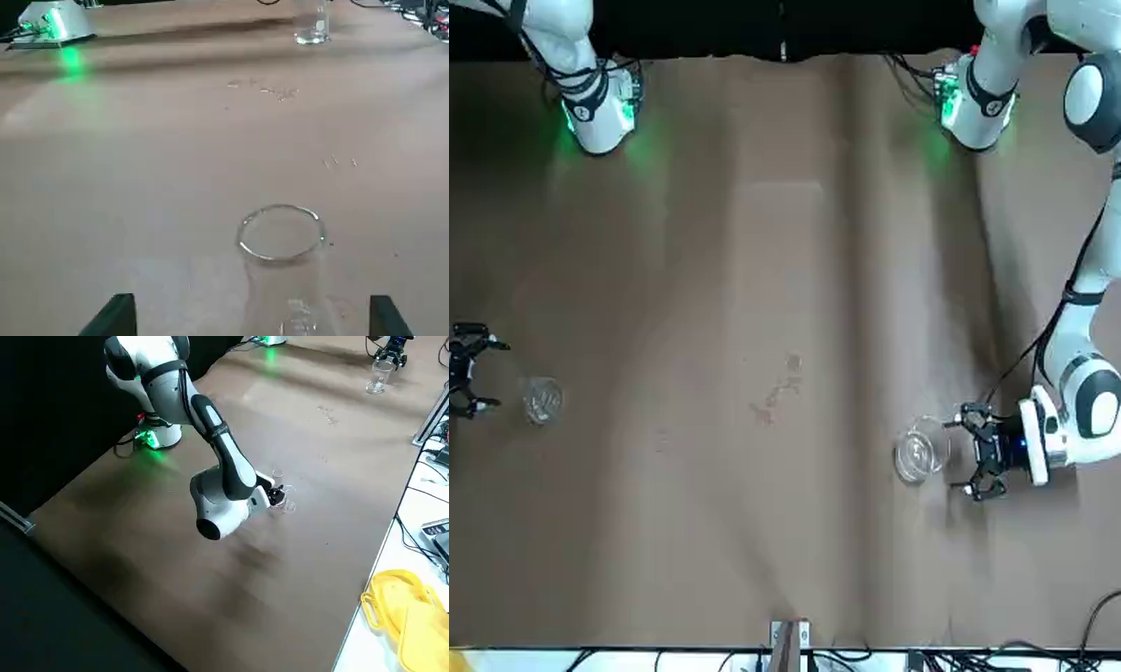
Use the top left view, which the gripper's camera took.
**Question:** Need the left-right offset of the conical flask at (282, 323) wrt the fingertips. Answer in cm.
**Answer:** 1.1 cm right

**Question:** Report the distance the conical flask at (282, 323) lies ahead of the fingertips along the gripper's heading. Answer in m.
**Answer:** 0.124 m

